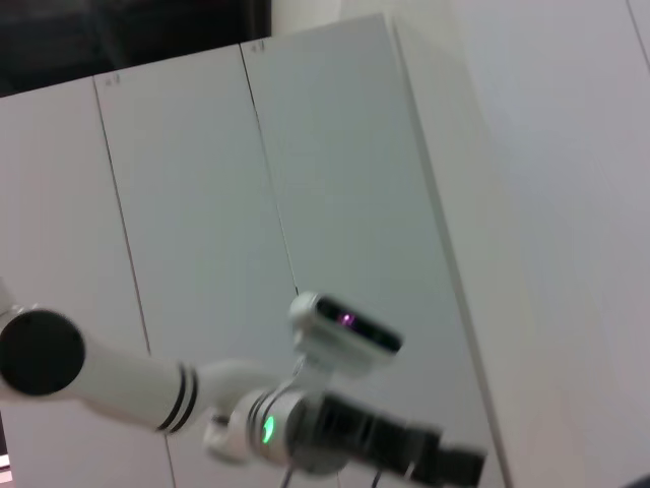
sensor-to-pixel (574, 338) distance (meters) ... 0.89
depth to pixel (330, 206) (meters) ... 1.53
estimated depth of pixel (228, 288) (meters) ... 1.51
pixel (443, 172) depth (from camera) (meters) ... 1.37
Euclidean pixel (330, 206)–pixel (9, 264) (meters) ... 0.79
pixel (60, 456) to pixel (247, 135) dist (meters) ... 0.89
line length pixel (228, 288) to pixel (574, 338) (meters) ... 0.87
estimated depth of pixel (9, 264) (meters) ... 1.50
